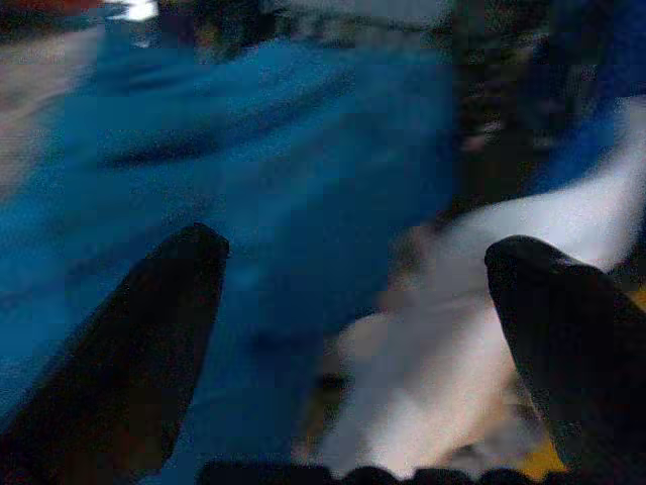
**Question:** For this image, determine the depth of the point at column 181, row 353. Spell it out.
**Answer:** Eight centimetres.

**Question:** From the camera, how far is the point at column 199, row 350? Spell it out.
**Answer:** Nine centimetres.

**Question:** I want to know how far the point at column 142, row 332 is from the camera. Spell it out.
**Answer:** Seven centimetres.

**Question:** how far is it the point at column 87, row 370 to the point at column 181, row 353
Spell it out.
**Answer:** Two centimetres.

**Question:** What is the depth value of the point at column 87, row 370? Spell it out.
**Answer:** Six centimetres.

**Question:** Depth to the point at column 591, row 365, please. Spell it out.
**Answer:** Seven centimetres.

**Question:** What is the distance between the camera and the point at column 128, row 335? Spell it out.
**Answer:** Six centimetres.

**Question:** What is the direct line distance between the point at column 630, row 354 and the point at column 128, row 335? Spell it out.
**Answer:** Eight centimetres.

